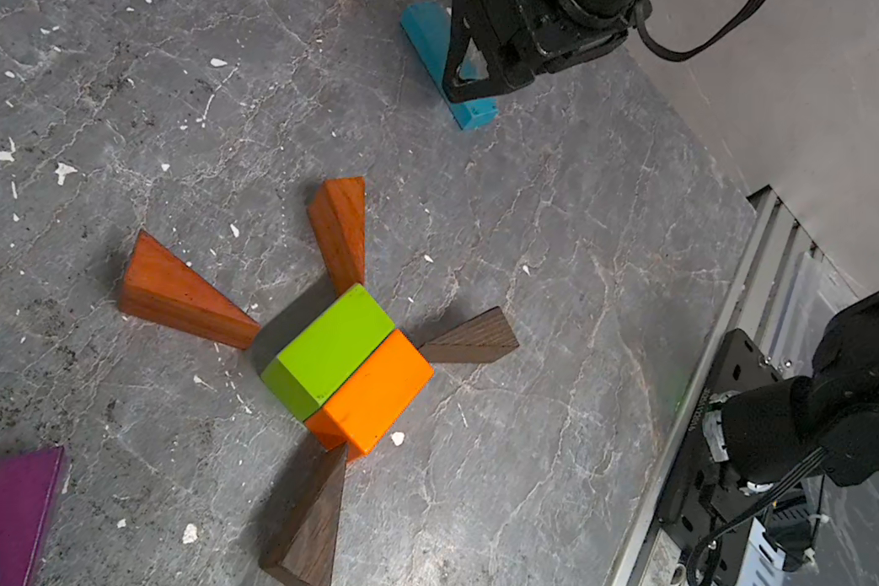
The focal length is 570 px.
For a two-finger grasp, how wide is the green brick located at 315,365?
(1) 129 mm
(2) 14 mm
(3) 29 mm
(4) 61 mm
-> 3
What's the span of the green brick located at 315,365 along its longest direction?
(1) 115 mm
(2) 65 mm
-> 2
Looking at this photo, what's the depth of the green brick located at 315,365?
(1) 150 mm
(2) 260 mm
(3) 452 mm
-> 2
